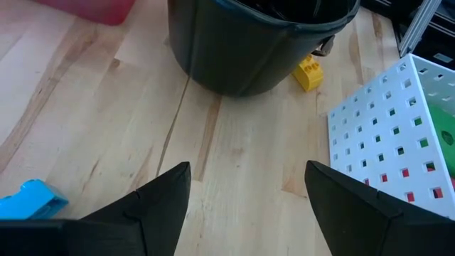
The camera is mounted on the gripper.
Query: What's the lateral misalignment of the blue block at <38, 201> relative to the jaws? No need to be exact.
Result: 14 centimeters left.
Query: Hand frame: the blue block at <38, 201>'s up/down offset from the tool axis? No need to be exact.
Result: 5 centimeters down.
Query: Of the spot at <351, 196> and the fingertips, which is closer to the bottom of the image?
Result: The spot at <351, 196>.
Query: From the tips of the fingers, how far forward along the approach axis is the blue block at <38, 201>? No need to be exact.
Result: About 4 centimeters.
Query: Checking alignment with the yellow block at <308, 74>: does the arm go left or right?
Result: Right.
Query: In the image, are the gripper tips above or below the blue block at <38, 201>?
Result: Above.
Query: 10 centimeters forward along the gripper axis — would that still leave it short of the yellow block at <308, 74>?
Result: Yes.
